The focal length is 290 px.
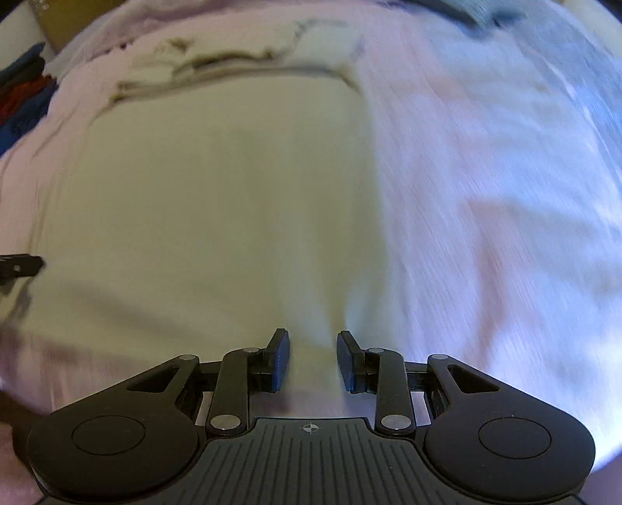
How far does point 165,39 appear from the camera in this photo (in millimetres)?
375

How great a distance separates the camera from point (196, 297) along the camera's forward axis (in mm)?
174

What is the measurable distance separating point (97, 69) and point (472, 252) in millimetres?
721

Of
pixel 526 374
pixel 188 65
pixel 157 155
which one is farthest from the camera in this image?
pixel 188 65

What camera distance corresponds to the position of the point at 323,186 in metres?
0.201

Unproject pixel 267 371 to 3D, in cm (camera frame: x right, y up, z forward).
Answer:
(-1.3, -3.6, 9.3)

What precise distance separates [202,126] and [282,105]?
79 mm

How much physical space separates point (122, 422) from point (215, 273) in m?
0.137

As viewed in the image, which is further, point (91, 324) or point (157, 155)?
point (157, 155)

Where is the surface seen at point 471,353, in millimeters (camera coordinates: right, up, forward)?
(104, -55, 151)

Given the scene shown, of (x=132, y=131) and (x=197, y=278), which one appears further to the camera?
(x=132, y=131)

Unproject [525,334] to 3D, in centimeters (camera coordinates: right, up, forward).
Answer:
(15.2, -4.8, 15.0)

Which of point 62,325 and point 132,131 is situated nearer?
point 62,325

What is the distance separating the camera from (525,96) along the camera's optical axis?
246 mm

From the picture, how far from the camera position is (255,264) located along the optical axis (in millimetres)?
181

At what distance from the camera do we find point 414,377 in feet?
0.276

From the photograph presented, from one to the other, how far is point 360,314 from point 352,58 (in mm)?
303

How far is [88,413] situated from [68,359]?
17.5cm

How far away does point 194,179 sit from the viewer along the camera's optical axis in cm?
21.3

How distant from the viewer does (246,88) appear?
0.261 m

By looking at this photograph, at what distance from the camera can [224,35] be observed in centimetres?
34.2

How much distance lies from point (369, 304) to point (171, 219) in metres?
0.154

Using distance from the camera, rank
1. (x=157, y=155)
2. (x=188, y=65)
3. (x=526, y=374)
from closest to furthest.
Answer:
(x=526, y=374)
(x=157, y=155)
(x=188, y=65)
